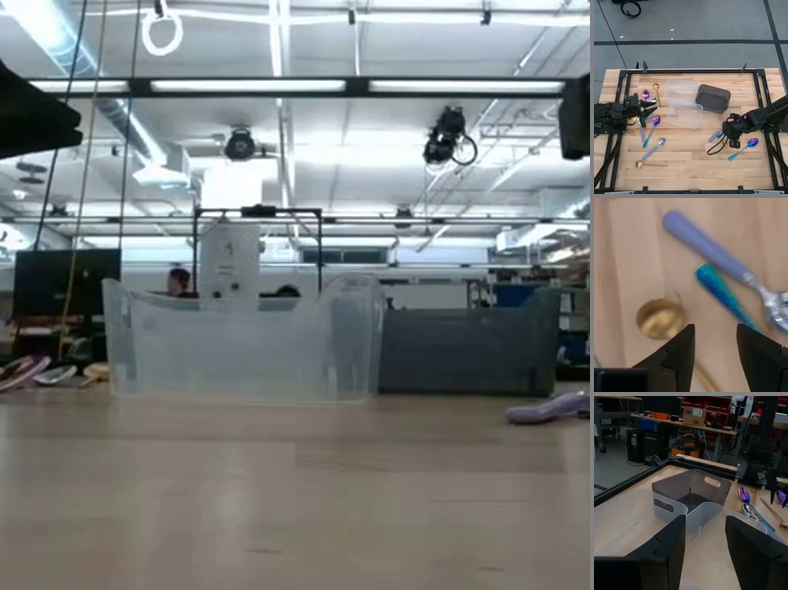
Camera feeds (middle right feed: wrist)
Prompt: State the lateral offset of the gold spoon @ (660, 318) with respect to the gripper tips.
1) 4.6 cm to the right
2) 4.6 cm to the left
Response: 2)

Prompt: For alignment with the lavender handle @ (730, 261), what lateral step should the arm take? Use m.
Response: 0.014 m to the right.

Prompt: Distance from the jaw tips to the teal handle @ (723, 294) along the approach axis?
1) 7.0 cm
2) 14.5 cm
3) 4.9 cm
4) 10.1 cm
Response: 3)

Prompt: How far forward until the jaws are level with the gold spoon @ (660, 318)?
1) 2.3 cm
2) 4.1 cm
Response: 2)

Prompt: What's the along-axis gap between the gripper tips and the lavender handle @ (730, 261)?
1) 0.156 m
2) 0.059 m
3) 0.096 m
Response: 2)

